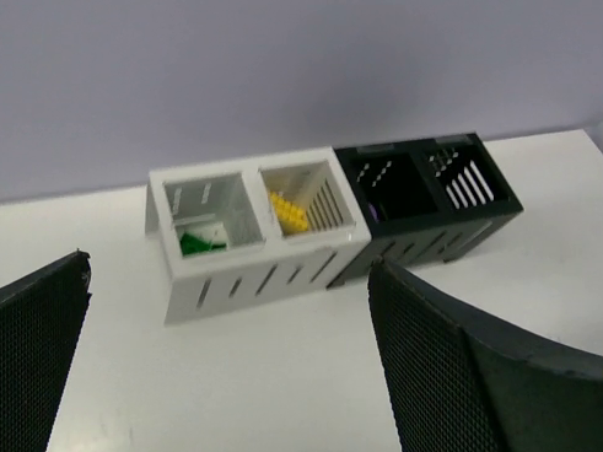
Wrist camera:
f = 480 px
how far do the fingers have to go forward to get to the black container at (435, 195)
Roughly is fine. That'd be 24 centimetres.
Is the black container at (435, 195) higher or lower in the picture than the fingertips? In the picture, the black container at (435, 195) appears higher than the fingertips.
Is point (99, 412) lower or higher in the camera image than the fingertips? In the camera image, point (99, 412) appears lower than the fingertips.
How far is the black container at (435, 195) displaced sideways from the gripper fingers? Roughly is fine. For the black container at (435, 195): 20 centimetres to the right.
